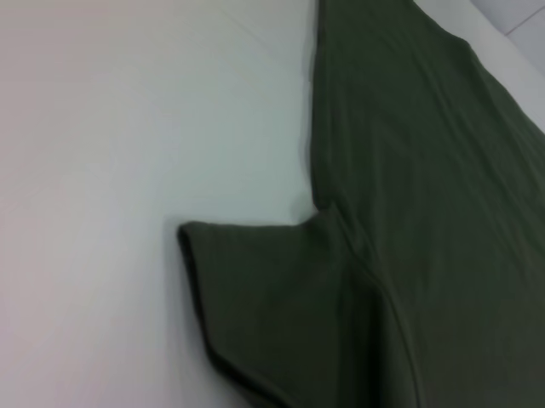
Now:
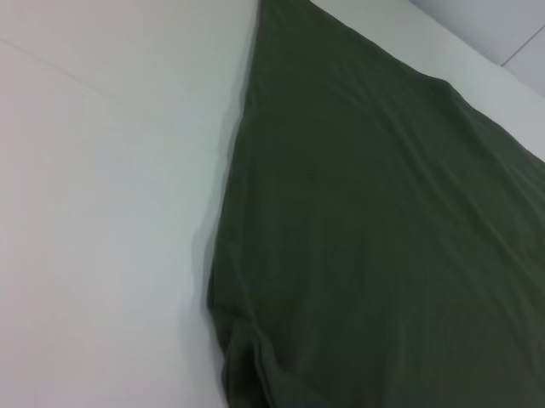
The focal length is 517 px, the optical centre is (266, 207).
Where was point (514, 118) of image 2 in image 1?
[515, 84]
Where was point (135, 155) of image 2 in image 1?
[250, 67]
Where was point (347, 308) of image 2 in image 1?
[401, 211]
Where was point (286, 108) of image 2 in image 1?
[348, 45]
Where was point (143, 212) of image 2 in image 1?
[261, 113]
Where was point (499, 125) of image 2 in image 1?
[504, 88]
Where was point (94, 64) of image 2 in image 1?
out of view
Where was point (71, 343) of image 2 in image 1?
[232, 198]
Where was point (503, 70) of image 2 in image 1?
[507, 40]
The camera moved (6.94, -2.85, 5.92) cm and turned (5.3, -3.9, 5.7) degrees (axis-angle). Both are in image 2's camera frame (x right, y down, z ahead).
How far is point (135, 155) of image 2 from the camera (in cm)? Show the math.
Same point in image 1: (250, 67)
Lens distortion: small
With the camera's turn undone = (250, 67) rotated by (-5.3, 3.9, -5.7) degrees = (274, 118)
Parallax in x = 274 - 135 = 139 px
Pixels from centre = 274 - 266 = 8 px
Depth = (focal length * move right - pixels from centre * move ahead) / parallax = (517 * 6.94 - 8 * 5.92) / 139 = (3587.98 - 47.36) / 139 = 3540.62 / 139 = 25.5 cm
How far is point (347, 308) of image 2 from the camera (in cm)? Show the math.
Same point in image 1: (401, 211)
Lens distortion: small
With the camera's turn undone = (401, 211) rotated by (-5.3, 3.9, -5.7) degrees = (442, 244)
Parallax in x = 442 - 347 = 95 px
Pixels from centre = 442 - 266 = 176 px
Depth = (focal length * move right - pixels from centre * move ahead) / parallax = (517 * 6.94 - 176 * 5.92) / 95 = (3587.98 - 1041.92) / 95 = 2546.06 / 95 = 26.8 cm
